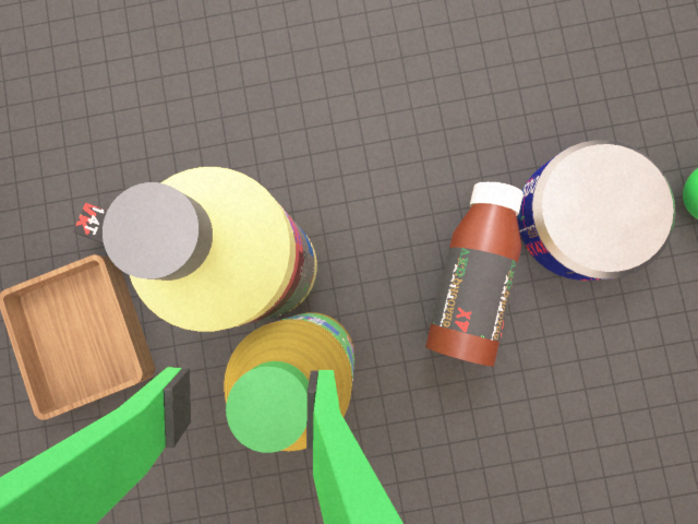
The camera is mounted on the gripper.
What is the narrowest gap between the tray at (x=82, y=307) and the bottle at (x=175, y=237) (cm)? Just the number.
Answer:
5.9
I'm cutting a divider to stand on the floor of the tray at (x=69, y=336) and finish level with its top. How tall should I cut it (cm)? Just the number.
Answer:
1.4
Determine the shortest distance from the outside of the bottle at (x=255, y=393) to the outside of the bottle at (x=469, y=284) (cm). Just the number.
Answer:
4.5
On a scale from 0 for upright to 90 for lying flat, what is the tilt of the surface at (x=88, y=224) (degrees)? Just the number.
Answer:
90
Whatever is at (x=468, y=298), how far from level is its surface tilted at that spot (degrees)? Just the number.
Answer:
20
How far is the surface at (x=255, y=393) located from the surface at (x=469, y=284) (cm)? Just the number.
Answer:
14.6
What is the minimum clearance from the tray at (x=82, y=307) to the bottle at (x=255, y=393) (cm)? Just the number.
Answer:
7.7
